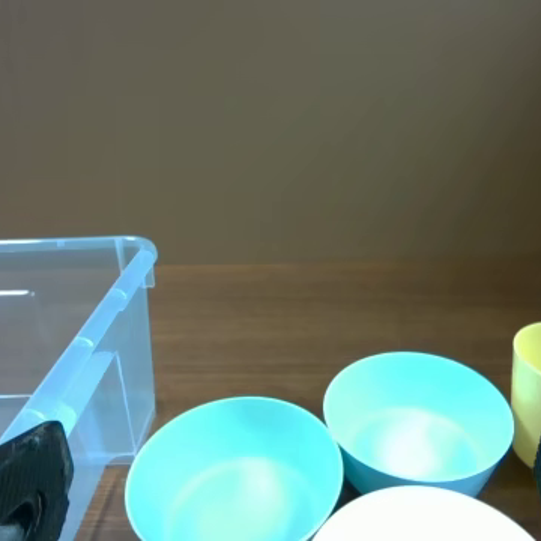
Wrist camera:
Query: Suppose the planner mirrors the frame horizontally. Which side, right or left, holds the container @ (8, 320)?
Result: Right
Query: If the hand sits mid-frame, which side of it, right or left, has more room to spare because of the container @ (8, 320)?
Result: Right
